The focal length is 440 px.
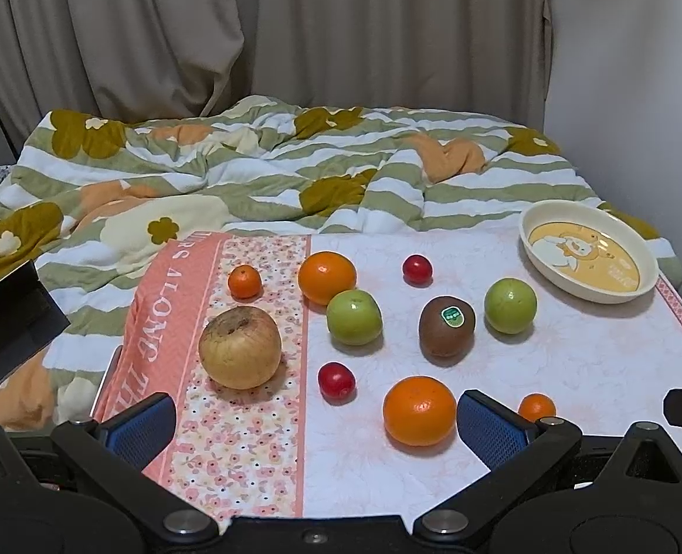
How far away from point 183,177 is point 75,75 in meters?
0.766

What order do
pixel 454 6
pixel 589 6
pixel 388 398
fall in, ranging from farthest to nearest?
1. pixel 454 6
2. pixel 589 6
3. pixel 388 398

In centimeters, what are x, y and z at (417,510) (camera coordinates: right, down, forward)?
(5.8, 17.0, 28.6)

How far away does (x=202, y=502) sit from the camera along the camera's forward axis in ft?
0.949

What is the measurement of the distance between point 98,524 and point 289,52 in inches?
62.79

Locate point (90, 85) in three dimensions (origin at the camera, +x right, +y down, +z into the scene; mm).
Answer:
(-890, -708, 1288)

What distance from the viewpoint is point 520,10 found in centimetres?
129.3

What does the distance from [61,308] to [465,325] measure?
2.452ft

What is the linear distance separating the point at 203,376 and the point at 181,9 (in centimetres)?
128.4

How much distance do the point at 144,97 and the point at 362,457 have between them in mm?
1452

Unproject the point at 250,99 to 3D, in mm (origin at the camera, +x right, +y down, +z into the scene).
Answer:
(-309, -626, 1428)

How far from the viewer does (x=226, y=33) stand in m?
1.226

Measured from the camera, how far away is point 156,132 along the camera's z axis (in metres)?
1.110

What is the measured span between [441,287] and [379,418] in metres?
0.182

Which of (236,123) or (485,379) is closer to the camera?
(485,379)

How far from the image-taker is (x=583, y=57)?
1126mm

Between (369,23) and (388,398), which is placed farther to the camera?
(369,23)

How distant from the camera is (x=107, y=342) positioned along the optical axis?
2.173 feet

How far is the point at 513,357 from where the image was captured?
0.398 metres

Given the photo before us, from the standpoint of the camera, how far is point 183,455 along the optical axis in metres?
0.320

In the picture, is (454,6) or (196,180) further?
(454,6)

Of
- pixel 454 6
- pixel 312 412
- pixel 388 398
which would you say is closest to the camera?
pixel 388 398

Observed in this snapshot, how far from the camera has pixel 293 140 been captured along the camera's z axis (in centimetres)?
126.5
